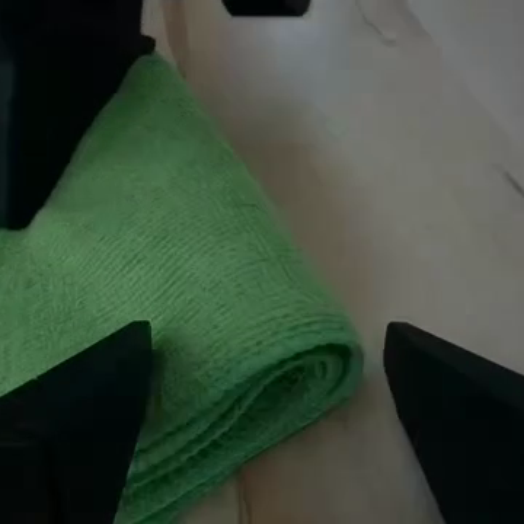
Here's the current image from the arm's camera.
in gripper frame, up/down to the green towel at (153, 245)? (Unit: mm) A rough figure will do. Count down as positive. -18
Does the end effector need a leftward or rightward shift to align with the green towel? left
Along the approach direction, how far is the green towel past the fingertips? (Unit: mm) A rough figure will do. 23
